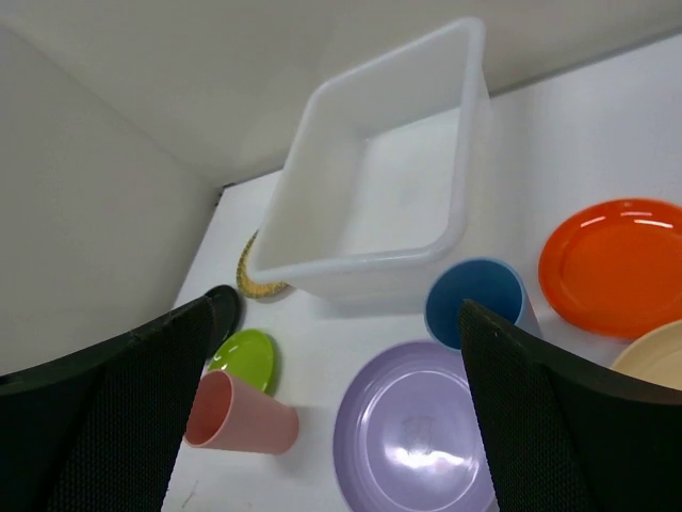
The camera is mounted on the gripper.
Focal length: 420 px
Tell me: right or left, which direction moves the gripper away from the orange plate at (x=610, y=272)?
Left.
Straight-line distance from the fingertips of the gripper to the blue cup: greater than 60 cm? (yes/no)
No.
